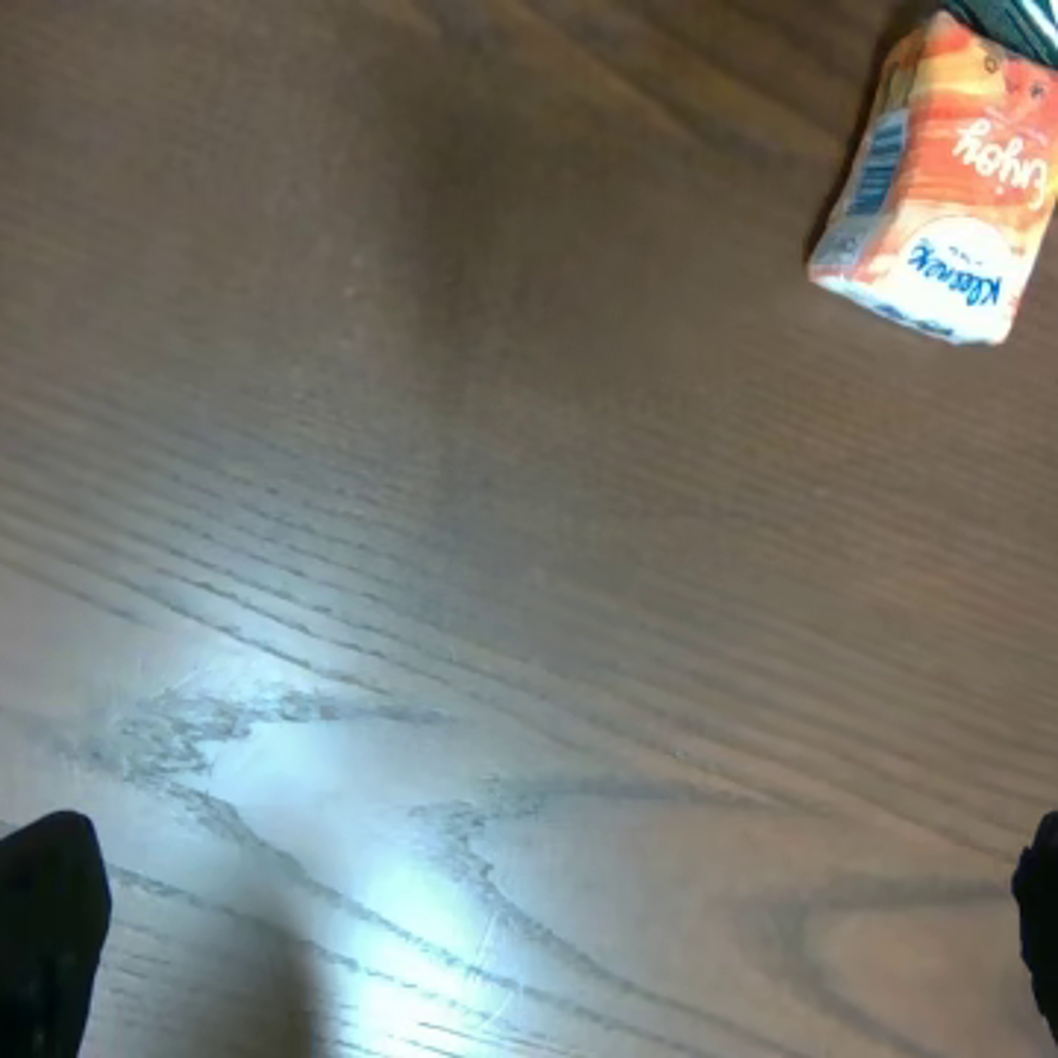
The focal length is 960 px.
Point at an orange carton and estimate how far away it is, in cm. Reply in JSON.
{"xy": [930, 248], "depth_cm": 25.1}
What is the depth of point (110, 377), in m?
0.255
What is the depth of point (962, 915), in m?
0.320
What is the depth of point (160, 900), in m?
0.278
